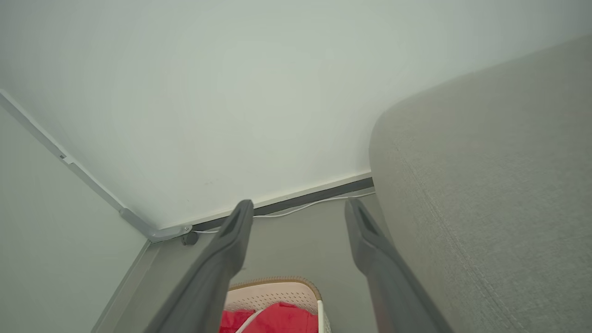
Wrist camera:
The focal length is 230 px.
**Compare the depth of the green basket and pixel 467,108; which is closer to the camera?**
no green basket visible

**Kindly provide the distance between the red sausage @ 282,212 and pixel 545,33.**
no red sausage in view

**Locate the basket with one point.**
278,288

**Is pixel 365,169 more distant from the camera than 20 in?**
yes

